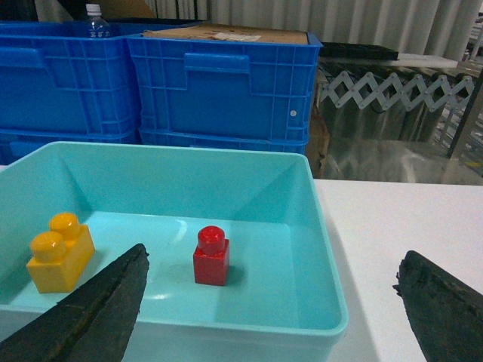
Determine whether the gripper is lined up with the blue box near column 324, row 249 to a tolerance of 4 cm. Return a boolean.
false

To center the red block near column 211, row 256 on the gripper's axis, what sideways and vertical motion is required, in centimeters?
It's 4.5 cm left and 12.9 cm down.

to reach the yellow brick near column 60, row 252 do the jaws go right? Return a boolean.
false

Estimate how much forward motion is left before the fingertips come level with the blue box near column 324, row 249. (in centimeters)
9.1 cm more.

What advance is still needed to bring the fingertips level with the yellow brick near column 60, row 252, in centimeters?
Roughly 12.9 cm.

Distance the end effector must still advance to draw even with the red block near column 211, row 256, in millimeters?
Roughly 139 mm ahead of the tips.

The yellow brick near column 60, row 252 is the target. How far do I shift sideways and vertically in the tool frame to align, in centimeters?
Move 18.2 cm left and 11.8 cm down.

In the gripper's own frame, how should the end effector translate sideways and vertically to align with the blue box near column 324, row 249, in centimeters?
It's 4.6 cm right and 7.7 cm down.

